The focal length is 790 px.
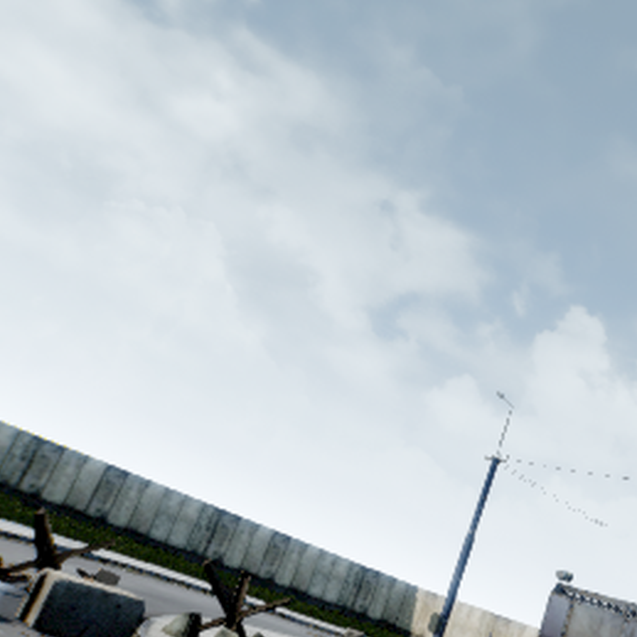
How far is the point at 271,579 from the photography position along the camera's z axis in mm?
49291

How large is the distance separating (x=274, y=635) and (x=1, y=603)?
1120 centimetres

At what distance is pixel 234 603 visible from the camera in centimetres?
1675

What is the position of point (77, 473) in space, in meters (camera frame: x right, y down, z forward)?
(-12.46, 8.46, 44.86)

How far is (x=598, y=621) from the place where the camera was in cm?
4038

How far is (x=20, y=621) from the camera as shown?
13.8 metres

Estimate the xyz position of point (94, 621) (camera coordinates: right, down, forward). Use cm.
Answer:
(-360, 514, 1401)

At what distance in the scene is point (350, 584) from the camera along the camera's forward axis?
51.7 metres

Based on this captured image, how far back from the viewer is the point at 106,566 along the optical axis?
28738 millimetres

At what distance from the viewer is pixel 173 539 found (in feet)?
154

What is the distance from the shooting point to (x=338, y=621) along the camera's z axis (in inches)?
1702

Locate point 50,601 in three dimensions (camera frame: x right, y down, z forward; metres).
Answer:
(-4.17, 4.61, 13.54)

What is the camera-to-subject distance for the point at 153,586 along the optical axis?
27860mm
